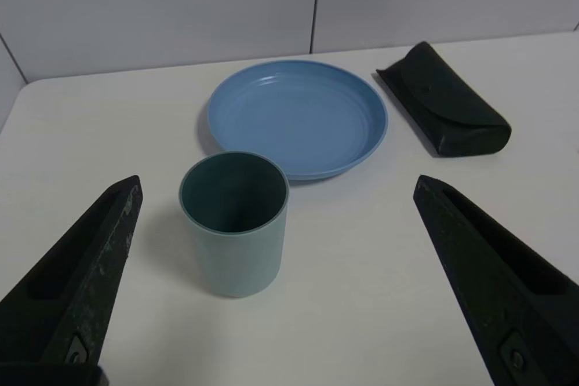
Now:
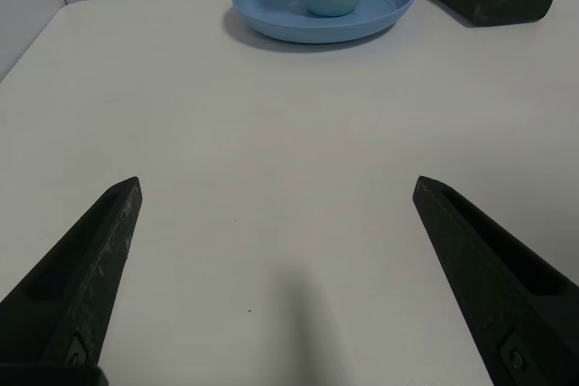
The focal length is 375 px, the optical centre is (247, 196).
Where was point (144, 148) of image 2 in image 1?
[129, 328]
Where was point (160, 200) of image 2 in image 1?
out of view
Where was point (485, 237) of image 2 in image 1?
on the gripper
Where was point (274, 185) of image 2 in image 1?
[259, 385]
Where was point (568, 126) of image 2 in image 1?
hidden
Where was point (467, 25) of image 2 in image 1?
[434, 154]
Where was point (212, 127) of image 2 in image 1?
[195, 298]
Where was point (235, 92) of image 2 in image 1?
hidden
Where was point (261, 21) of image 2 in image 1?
hidden
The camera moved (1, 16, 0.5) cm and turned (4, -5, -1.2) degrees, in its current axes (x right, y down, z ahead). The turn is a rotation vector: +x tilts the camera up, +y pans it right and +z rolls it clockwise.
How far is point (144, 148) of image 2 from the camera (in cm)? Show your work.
Match in image 1: (129, 328)
Lens distortion: small
With the camera's turn undone = (129, 328) rotated by (-4, 5, 1.2) degrees = (158, 352)
Disparity in y = 352 - 148 = 204 px
Pixels from centre = 352 - 196 = 156 px
Depth = (focal length × move down - pixels from centre × move ahead) / disparity = (375 × 16 - 156 × 0.5) / 204 = (6000 - 78) / 204 = 5922 / 204 = 29.0 cm
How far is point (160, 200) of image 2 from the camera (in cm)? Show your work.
Match in image 1: out of view, so can't triangulate
Estimated depth ≈ 24.8 cm
